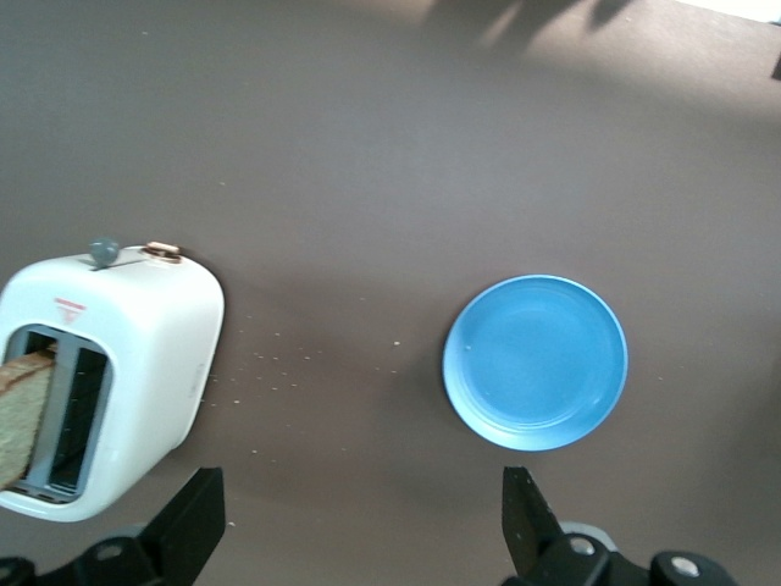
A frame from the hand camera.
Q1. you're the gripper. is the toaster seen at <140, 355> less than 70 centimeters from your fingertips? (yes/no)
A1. yes

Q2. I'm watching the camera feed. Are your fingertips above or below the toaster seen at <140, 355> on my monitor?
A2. below

